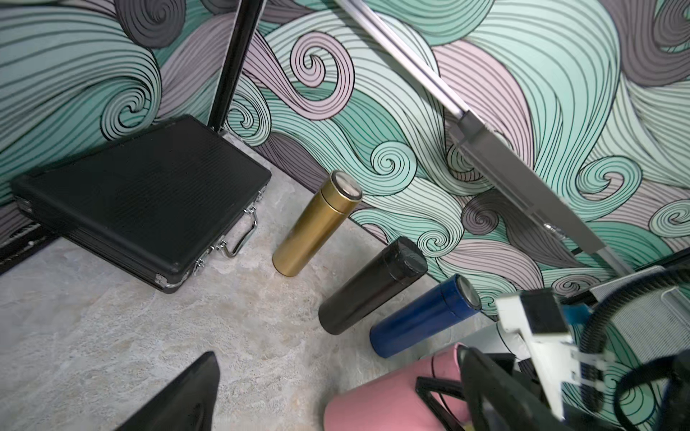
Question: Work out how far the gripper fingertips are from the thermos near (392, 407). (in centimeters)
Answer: ~23.6 centimetres

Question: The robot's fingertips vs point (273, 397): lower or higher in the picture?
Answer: higher

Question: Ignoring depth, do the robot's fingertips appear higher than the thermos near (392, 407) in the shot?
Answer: yes

